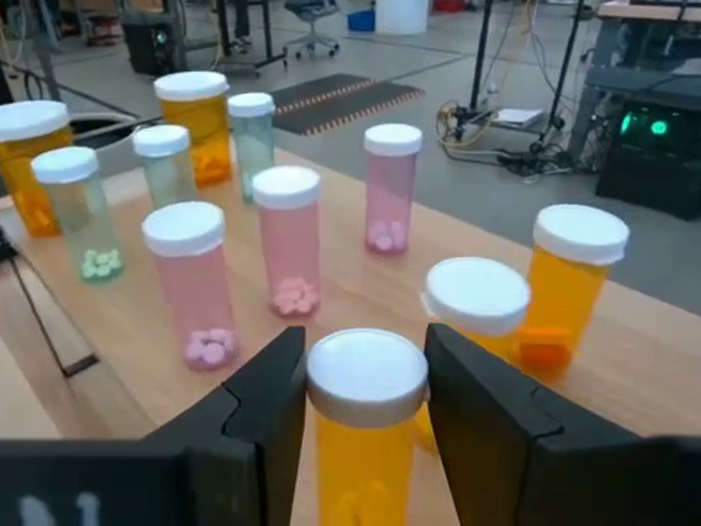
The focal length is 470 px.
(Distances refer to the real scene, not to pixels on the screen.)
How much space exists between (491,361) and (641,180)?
2.764 metres

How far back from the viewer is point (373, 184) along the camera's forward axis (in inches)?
9.12

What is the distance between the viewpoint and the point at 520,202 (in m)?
2.503

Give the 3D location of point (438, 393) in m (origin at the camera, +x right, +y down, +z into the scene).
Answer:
(0.017, 0.025, 0.091)

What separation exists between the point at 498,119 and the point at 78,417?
3.267 meters

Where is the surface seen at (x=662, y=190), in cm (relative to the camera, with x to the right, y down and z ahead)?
(150.3, -35.0, 237.2)

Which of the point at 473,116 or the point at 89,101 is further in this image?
the point at 89,101

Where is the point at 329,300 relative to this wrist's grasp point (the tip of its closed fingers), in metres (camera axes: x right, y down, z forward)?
(-0.013, -0.001, 0.111)

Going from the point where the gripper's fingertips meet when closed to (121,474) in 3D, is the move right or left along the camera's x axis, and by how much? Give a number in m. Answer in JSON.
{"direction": "left", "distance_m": 0.019}

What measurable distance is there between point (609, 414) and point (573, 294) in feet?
0.155

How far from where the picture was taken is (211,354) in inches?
7.14

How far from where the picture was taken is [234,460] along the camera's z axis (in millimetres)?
53

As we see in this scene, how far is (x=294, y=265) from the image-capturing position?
7.61 inches

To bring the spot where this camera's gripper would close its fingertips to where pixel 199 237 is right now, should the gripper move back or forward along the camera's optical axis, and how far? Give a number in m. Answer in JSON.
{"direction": "forward", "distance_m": 0.040}

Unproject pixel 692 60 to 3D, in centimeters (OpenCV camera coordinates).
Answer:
(186.5, -110.6, 268.9)

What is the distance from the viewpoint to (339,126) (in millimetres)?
3334

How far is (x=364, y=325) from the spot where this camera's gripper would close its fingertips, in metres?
0.098

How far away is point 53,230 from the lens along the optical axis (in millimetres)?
261

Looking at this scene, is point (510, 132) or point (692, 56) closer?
point (692, 56)

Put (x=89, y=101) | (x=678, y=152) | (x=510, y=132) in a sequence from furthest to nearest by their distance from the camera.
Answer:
(x=89, y=101), (x=510, y=132), (x=678, y=152)

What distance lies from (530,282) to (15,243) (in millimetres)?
275

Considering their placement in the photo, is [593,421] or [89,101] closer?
[593,421]

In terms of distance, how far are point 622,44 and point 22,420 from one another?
3153 mm

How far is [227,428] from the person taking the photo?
0.060 meters

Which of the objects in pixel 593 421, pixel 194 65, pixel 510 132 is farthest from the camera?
pixel 194 65

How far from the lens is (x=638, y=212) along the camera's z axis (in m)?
2.360

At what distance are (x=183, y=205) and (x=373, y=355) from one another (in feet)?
0.322
